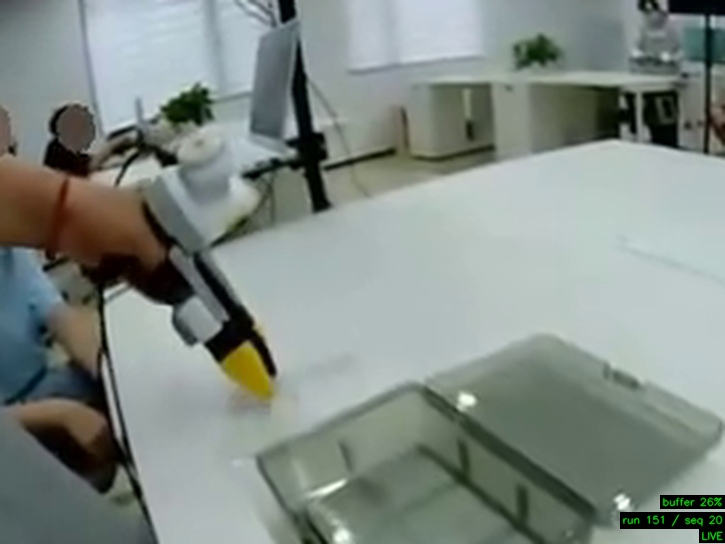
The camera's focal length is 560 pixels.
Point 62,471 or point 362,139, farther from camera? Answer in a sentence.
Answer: Of point 62,471 and point 362,139, the more remote from the camera is point 362,139.
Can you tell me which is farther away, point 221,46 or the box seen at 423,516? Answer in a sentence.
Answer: Between point 221,46 and the box seen at 423,516, the object deeper in the scene is point 221,46.
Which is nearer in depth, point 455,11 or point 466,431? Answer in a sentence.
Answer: The nearer to the camera, of point 455,11 and point 466,431, is point 466,431.
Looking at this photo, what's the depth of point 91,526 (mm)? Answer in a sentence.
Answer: The z-distance from the camera to point 91,526 is 288mm.
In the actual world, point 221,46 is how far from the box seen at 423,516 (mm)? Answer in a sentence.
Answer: The vector from point 221,46 to the box seen at 423,516 has a length of 5279mm.
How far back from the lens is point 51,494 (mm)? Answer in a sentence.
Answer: Seen from the camera, point 51,494 lies at a depth of 275mm.
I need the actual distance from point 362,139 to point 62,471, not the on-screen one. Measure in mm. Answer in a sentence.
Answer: A straight line from point 362,139 to point 62,471 would be 5284mm long.
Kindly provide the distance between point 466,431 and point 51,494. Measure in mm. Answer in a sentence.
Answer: The segment joining point 466,431 and point 51,494 has a length of 253mm.
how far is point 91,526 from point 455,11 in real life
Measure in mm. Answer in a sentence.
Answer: The segment joining point 455,11 and point 91,526 has a length of 5966mm.
